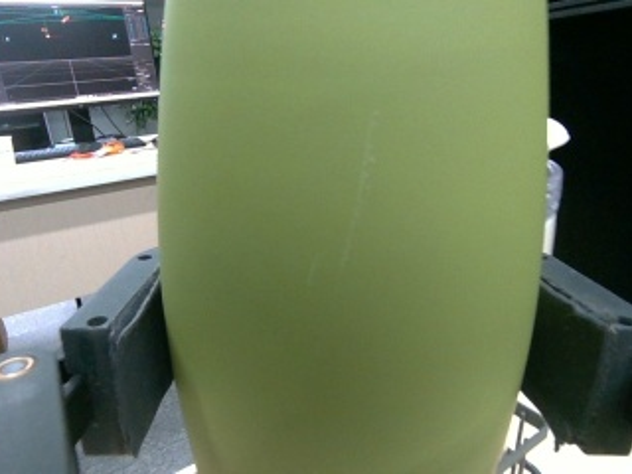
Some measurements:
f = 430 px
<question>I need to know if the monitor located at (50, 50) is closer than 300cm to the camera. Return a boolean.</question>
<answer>True</answer>
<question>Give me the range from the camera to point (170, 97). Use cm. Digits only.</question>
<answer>6.1</answer>
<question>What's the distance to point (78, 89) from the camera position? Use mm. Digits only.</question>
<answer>1452</answer>
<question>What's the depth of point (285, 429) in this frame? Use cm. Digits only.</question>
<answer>6.6</answer>
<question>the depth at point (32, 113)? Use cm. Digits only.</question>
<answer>142.5</answer>
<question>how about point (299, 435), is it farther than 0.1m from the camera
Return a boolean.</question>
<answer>False</answer>
